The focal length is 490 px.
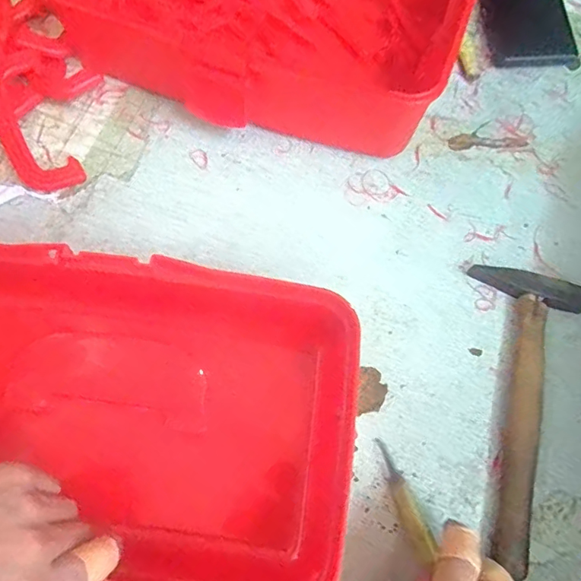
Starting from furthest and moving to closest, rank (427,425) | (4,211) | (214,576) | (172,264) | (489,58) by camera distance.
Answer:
(489,58) > (4,211) > (427,425) > (172,264) > (214,576)

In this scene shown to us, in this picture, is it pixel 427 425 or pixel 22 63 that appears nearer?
pixel 427 425

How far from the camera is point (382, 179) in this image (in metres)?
0.449

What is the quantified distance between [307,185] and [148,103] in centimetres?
17.5

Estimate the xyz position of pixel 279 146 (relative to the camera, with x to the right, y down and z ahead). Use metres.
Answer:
(-0.011, -0.133, 0.461)

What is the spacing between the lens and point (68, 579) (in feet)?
0.789

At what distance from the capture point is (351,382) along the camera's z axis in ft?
1.033

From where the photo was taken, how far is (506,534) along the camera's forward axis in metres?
0.336

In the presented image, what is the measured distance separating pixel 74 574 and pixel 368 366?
9.64 inches

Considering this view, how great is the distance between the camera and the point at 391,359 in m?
0.392

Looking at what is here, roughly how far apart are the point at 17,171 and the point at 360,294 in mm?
328

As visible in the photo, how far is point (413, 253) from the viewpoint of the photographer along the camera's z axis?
425mm

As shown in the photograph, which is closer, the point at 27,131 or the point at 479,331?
the point at 479,331

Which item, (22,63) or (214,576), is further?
(22,63)

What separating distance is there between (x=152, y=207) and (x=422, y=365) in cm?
26.8

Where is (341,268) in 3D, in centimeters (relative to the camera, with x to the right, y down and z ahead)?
(4.3, -1.8, 41.6)

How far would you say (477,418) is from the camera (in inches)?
14.85

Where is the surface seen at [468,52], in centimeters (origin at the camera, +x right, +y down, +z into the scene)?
(17.1, -23.0, 49.9)

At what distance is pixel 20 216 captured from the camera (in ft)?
1.386

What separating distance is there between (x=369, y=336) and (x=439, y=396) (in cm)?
7.0

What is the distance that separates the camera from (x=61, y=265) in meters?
0.338

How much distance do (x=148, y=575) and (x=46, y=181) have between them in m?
0.339

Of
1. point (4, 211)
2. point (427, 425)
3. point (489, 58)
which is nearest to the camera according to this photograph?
point (427, 425)
